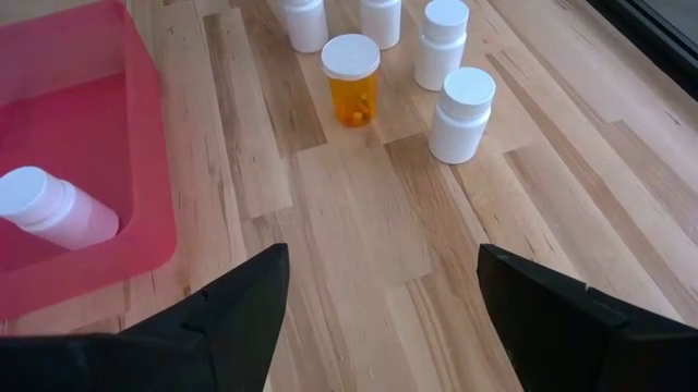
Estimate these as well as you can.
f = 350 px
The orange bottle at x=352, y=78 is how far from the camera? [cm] 26.3
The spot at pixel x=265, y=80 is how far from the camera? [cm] 35.5
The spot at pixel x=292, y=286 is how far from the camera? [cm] 25.4
